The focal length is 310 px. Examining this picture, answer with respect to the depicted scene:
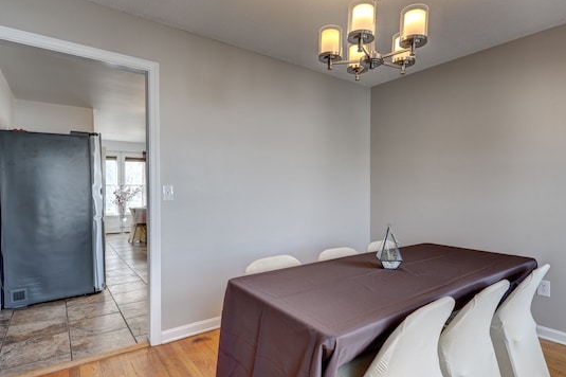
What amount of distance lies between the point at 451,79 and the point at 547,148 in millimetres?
1085

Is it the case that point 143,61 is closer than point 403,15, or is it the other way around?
point 403,15

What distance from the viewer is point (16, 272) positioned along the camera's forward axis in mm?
3119

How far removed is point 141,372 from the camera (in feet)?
6.69

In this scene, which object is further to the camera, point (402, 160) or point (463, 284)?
point (402, 160)

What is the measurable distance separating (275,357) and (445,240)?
2.57 metres

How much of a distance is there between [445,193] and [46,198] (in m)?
4.08

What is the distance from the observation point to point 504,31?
2.51 m

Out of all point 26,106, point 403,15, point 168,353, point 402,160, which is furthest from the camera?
point 26,106

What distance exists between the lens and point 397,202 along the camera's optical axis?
3.61m

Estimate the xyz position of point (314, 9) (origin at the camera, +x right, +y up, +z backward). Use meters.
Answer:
(0.22, 1.25, -2.23)

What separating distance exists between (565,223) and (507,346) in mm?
1362

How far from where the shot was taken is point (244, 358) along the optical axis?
1.34 meters

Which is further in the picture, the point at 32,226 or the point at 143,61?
the point at 32,226

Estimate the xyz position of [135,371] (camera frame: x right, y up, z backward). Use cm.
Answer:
(-97, -121, -205)

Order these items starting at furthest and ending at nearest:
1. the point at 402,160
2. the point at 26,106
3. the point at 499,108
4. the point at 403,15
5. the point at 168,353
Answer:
1. the point at 26,106
2. the point at 402,160
3. the point at 499,108
4. the point at 168,353
5. the point at 403,15

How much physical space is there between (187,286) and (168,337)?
40 cm

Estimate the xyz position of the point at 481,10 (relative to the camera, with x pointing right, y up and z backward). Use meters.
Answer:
(1.39, 1.25, -2.21)

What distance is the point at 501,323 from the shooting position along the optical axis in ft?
5.29

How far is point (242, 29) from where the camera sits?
252cm

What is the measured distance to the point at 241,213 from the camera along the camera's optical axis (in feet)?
9.38

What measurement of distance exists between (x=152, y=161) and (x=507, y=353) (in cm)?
253

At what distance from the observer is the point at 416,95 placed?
135 inches
